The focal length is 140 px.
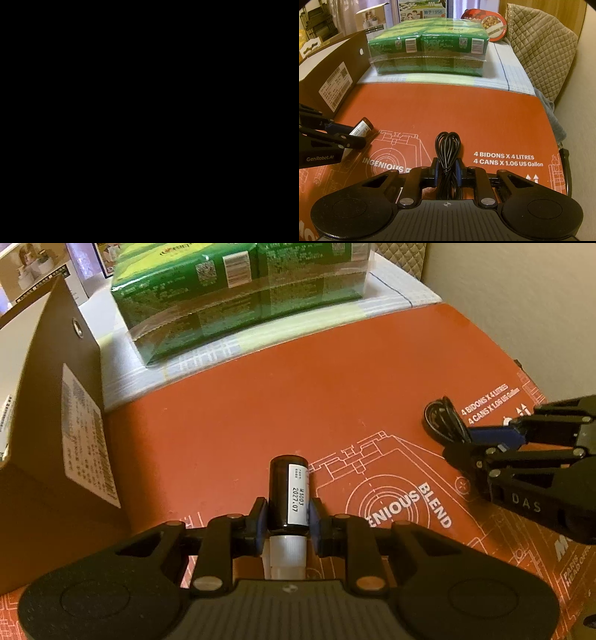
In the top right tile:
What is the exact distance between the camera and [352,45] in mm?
239

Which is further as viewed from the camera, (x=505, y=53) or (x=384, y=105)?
(x=505, y=53)

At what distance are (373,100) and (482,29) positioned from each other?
286 millimetres

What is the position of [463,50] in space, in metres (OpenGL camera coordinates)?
(0.032, 0.151, -0.240)

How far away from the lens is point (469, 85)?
0.273 m

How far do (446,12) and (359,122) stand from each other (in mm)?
512

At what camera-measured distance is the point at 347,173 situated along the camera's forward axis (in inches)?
6.27

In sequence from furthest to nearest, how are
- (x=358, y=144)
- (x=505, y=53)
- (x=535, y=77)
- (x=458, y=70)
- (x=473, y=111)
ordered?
(x=535, y=77) > (x=505, y=53) > (x=458, y=70) > (x=473, y=111) > (x=358, y=144)

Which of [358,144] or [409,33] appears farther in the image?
[409,33]

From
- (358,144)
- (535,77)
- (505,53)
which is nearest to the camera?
(358,144)

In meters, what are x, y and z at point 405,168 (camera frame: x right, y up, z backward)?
(-0.055, -0.052, -0.169)

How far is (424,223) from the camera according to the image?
0.144 feet

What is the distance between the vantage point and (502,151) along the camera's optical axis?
18.2 centimetres

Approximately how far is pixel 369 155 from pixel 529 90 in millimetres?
335

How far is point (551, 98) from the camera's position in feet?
2.050

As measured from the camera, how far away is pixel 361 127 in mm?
177

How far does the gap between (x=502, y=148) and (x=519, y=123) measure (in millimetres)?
62

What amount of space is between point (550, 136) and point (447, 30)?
286mm

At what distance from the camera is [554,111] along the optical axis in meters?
0.720

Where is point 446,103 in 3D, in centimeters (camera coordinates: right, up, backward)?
(-0.1, 4.4, -24.2)

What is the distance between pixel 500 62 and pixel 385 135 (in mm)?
339

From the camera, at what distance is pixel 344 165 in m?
0.166
